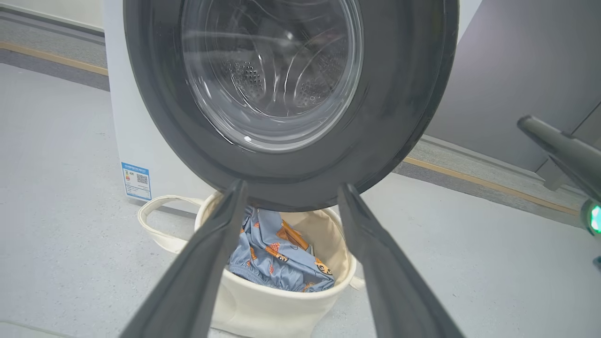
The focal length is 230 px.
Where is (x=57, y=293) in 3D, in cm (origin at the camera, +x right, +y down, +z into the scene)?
(-49.6, 26.4, 44.0)

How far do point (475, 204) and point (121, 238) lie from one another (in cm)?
159.4

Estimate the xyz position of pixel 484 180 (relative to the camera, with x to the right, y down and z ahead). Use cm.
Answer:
(107.1, 9.3, 131.0)

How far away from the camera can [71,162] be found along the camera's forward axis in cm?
72.4

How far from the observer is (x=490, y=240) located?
1034 mm

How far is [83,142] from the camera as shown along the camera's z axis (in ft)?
2.67

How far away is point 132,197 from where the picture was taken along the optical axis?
25.23 inches

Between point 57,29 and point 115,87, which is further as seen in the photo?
point 57,29

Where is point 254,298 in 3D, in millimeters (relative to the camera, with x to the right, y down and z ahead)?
(-72, 217, 368)

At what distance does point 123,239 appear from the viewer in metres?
0.57

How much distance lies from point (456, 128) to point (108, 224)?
1790 millimetres

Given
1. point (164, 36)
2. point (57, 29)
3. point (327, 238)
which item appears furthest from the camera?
point (57, 29)

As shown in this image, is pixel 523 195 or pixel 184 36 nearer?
pixel 184 36

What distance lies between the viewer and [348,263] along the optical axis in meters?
0.43

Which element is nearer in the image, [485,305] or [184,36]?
[184,36]

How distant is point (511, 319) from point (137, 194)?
4.016ft

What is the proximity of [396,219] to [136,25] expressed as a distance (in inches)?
39.12

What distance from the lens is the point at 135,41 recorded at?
0.37 meters

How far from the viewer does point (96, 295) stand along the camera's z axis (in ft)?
1.50

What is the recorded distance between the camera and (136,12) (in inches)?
13.64

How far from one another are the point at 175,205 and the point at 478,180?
1520 mm

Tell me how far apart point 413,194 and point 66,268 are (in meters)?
1.27

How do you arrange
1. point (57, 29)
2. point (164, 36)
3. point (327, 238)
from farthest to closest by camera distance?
point (57, 29) > point (327, 238) > point (164, 36)
